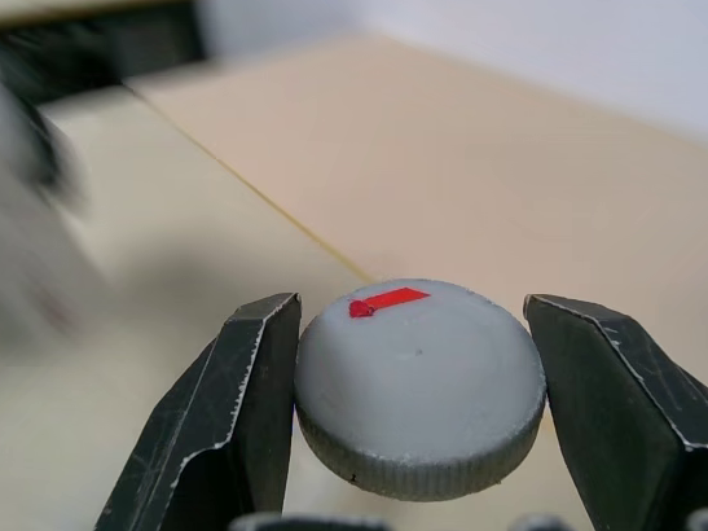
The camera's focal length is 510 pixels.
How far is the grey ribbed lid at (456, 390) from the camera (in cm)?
8.4
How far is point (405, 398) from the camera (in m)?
0.081
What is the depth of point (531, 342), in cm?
9.4
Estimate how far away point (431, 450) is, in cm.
7.4
